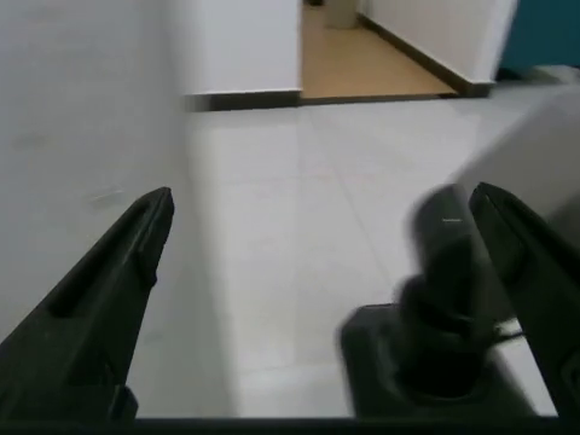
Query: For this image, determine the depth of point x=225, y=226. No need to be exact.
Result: around 1.17 meters
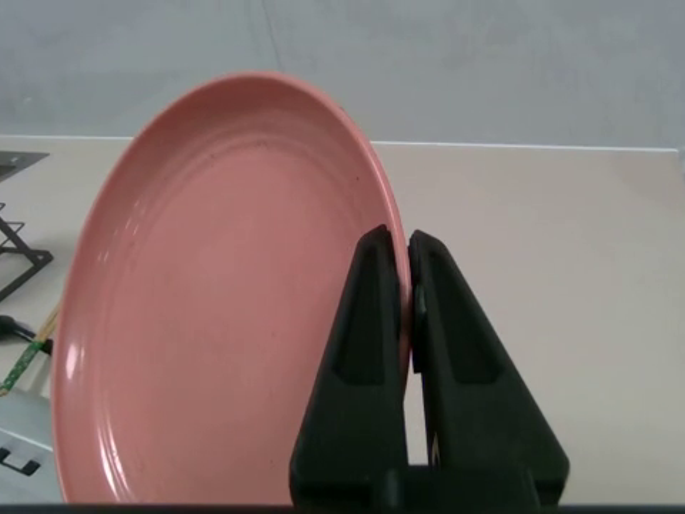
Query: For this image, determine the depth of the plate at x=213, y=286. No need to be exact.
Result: around 0.17 meters
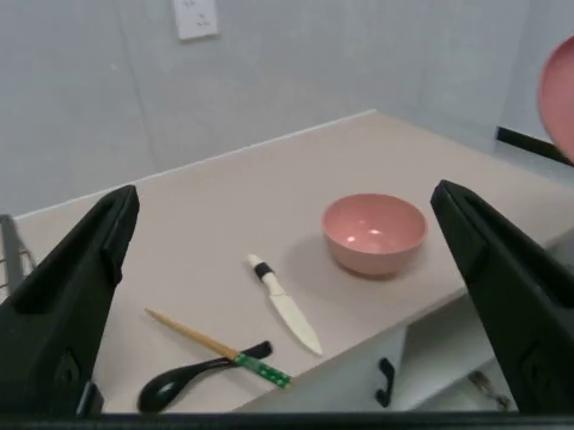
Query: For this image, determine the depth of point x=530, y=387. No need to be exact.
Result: around 0.09 meters
